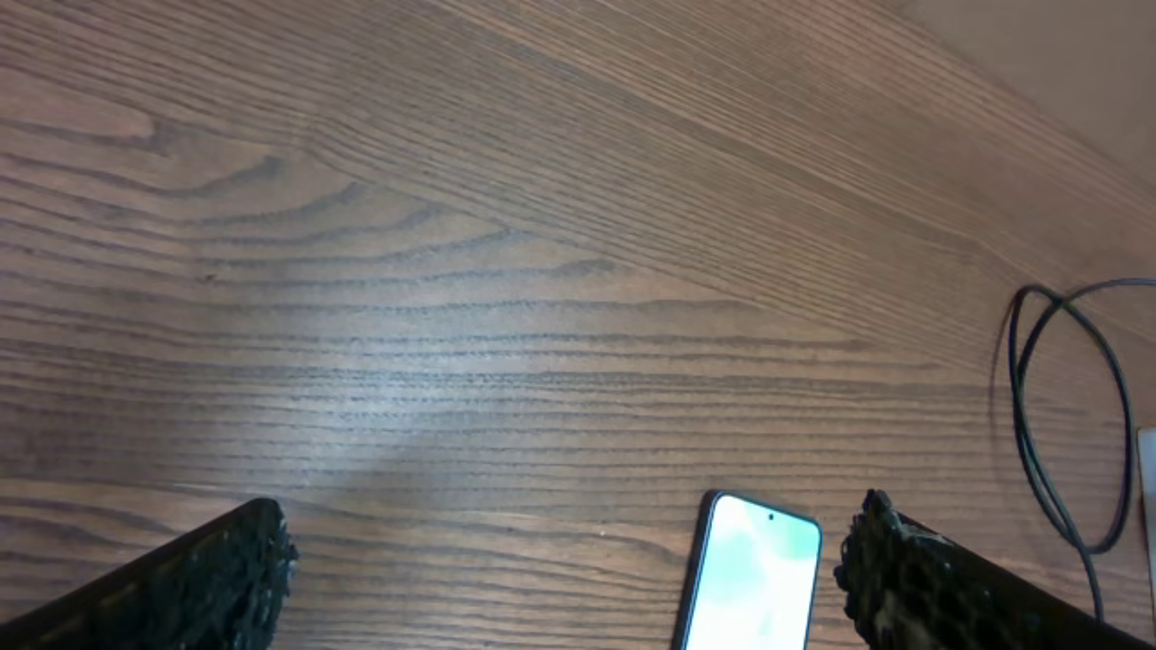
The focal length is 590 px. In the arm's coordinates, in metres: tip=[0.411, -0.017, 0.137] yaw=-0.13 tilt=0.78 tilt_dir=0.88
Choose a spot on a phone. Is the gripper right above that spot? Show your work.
Phone: at (748, 593)
Where the gripper would land: (397, 475)
Error right in the picture ≈ 0.166 m
Error up in the picture ≈ -0.059 m
Picture right, in the arm's axes = (cos(yaw), sin(yaw)) = (cos(-0.13), sin(-0.13)) = (0.992, -0.130)
Picture up, in the arm's axes = (-sin(yaw), cos(yaw)) = (0.130, 0.992)
Move = error right × picture right + error up × picture up = 0.166 × (0.992, -0.130) + (-0.059) × (0.130, 0.992) = (0.157, -0.080) m
Target = tip + move = (0.411, -0.017) + (0.157, -0.080) = (0.568, -0.097) m
Distance to move = √(0.157² + (-0.080)²) = 0.176 m
Lined up (within 0.02 m)? 0.176 ≥ 0.02, so no
